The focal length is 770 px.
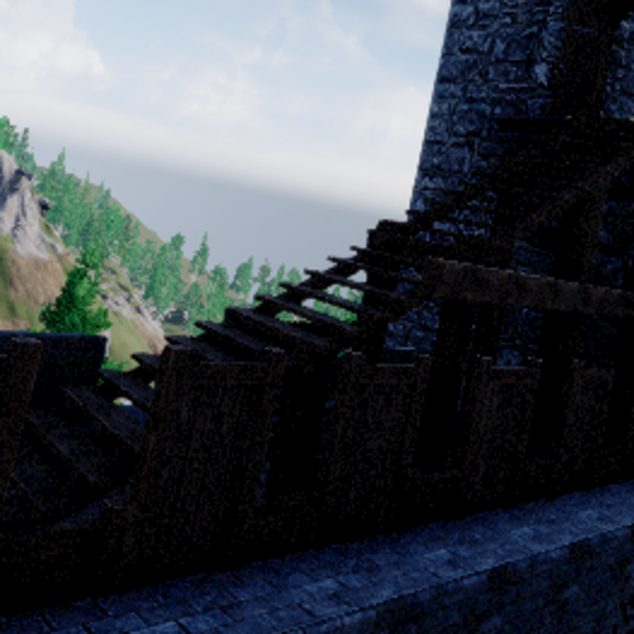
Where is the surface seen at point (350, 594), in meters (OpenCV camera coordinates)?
(0.31, 2.07, 6.70)

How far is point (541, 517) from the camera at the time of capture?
9.37m

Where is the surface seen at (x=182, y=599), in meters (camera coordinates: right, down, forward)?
(-0.91, 1.89, 6.15)

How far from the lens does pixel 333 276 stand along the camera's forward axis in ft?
31.3

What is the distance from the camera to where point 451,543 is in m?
8.10

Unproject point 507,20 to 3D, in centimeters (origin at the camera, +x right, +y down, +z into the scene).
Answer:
(405, -629, 1514)

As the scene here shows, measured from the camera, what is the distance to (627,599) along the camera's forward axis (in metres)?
9.94

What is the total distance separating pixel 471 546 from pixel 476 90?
10.5 meters

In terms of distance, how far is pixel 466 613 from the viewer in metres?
7.48

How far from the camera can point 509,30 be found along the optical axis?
1508cm

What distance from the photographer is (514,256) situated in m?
14.8

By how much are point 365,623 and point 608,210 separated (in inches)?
362

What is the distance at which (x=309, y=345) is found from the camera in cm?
791

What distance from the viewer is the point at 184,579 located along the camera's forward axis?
6428 mm

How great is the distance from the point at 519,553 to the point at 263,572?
2.82 m
